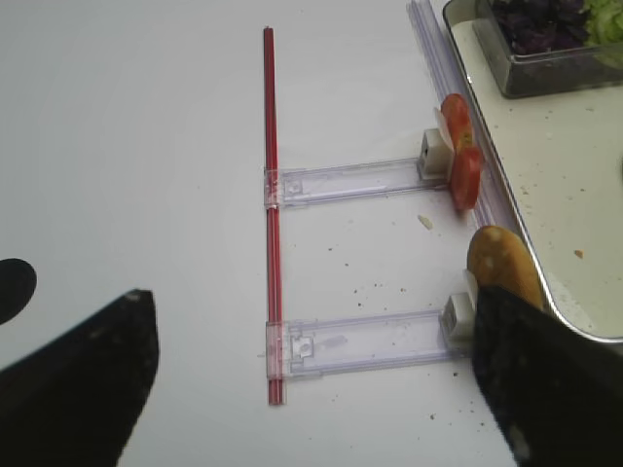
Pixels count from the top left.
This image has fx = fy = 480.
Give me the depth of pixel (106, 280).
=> 37.9 cm.
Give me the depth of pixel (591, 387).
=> 7.3 cm.
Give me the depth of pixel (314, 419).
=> 30.6 cm.
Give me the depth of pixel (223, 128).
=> 45.6 cm.
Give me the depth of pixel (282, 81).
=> 48.3 cm.
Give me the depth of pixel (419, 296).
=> 34.4 cm.
